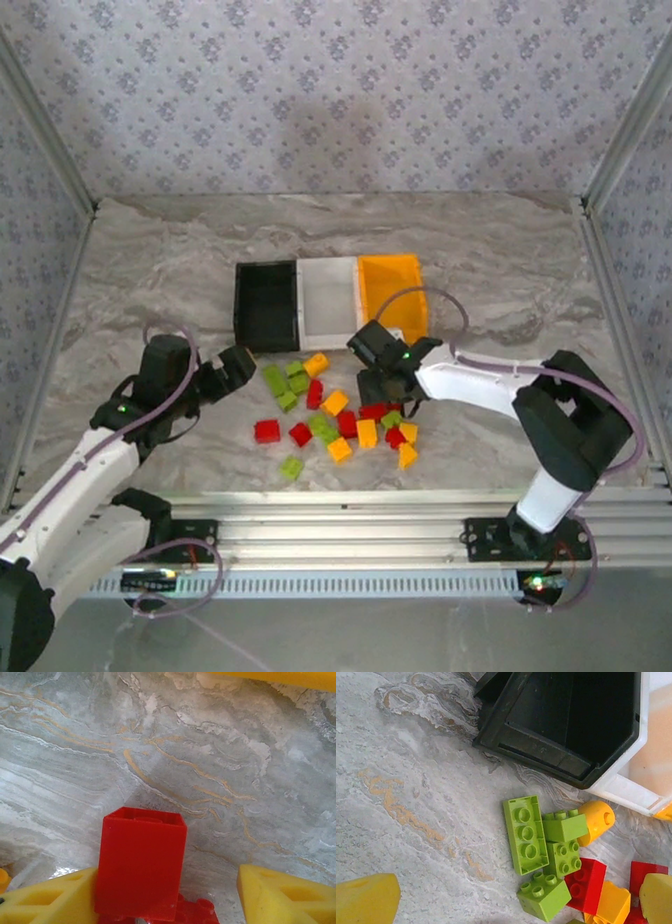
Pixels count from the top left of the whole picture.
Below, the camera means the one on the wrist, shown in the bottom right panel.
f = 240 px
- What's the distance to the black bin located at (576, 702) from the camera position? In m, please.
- roughly 0.261m
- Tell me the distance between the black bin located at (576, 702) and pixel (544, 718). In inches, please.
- roughly 1.9in
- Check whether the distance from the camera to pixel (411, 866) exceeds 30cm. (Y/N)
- N
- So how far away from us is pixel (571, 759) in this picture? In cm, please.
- roughly 20.2cm
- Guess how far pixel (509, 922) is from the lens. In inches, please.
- roughly 8.2in
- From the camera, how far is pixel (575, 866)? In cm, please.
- roughly 22.1cm
